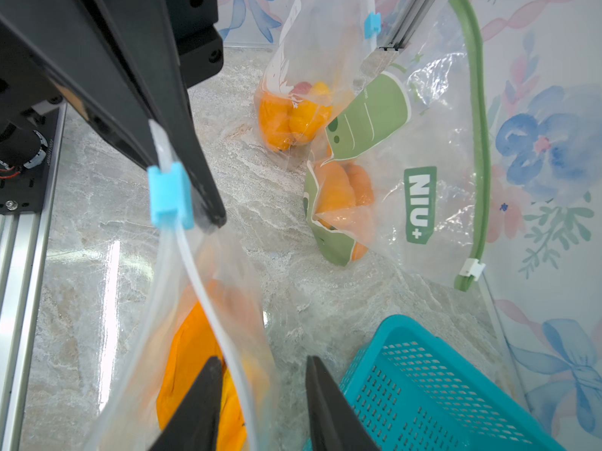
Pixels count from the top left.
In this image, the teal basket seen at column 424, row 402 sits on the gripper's right.
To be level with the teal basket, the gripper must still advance 173mm.
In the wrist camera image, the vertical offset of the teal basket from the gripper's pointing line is 313mm down.
